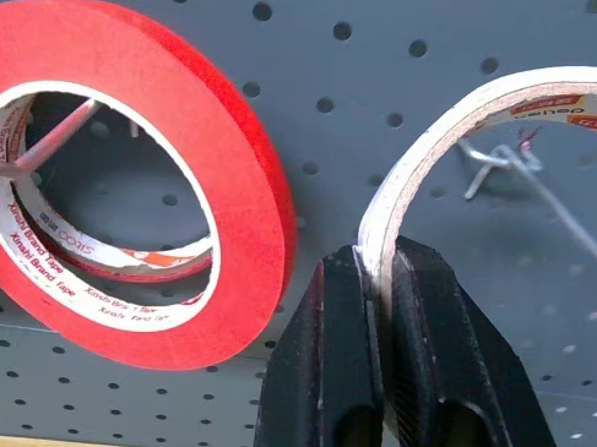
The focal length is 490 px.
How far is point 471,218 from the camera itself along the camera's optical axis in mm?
187

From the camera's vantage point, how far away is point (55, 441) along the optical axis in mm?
282

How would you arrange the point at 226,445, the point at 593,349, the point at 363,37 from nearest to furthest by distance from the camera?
the point at 363,37 < the point at 593,349 < the point at 226,445

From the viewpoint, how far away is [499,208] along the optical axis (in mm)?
183

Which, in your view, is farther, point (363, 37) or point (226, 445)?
point (226, 445)

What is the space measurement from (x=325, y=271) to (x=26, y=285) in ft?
0.475

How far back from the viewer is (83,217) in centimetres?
18.9

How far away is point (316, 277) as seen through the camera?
77mm

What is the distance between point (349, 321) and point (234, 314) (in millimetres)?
100

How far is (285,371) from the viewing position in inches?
2.56

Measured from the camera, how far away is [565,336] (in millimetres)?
225

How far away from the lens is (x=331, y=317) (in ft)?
0.225

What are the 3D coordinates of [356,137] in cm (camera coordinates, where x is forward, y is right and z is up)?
(17.2, 2.1, 3.1)

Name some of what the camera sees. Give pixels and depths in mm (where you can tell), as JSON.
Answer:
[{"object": "wire hook", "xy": [517, 167]}, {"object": "whitish tape", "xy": [530, 88], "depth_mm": 85}]

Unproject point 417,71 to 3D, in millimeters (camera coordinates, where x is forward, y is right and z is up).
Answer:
(159, 40, 51)

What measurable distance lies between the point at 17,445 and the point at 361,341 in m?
0.287

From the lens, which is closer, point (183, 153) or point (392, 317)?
point (392, 317)
